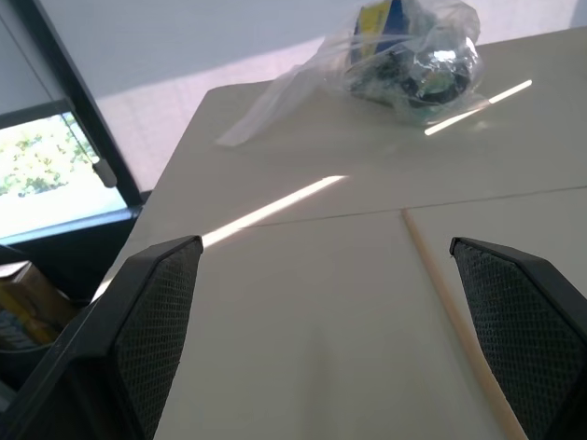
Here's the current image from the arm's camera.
1. Tell me the distance from the viewpoint to point (155, 394). Tell me briefly.
0.069 meters, roughly.
2. Give me the depth of point (103, 32). Answer in a sentence.
I'd estimate 0.816 meters.
3. What's the distance from my viewpoint to point (160, 205)? Answer in a sentence.
It's 0.416 meters away.
4. How far does the camera sit from point (453, 208)? Answer in a sentence.
It's roughly 0.314 meters from the lens.
5. How far into the scene is point (340, 221), counting from the camera? Tell me briefly.
Looks like 0.331 meters.
6. Is point (109, 149) further back in the scene than point (421, 239)?
Yes
